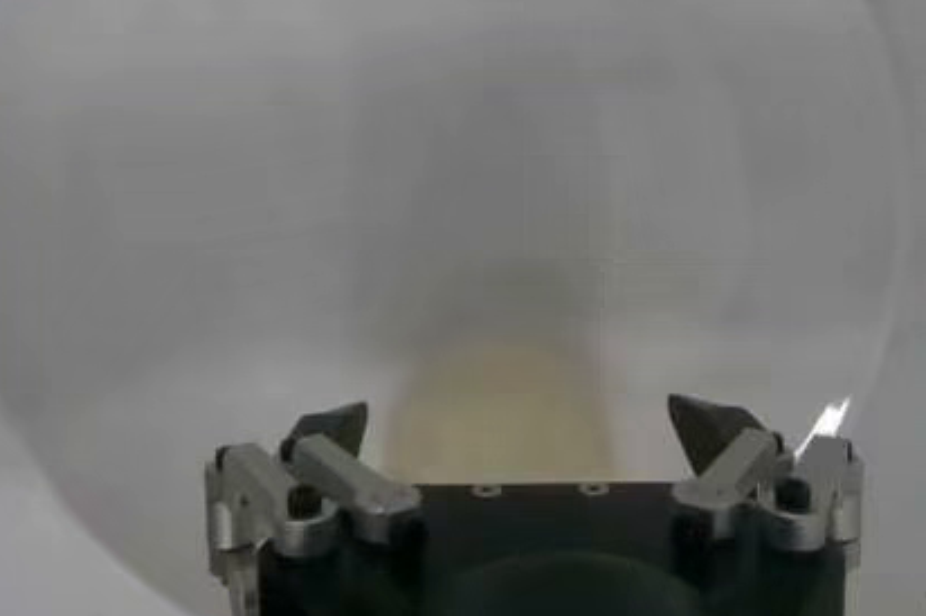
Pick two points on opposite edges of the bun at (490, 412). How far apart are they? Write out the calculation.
True span ≈ 7.8 cm
Edges: (392, 412), (605, 412)
Span in the image = 605 − 392 = 213 px
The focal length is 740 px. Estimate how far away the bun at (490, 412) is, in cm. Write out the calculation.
Depth = focal length × true span ÷ span in the image = 740 × 7.8 ÷ 213 = 27.1 cm
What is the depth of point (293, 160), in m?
0.25
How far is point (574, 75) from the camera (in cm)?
26.4
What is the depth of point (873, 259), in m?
0.28
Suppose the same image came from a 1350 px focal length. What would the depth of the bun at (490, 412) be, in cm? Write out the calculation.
Depth = focal length × true span ÷ span in the image = 1350 × 7.8 ÷ 213 = 49.4 cm
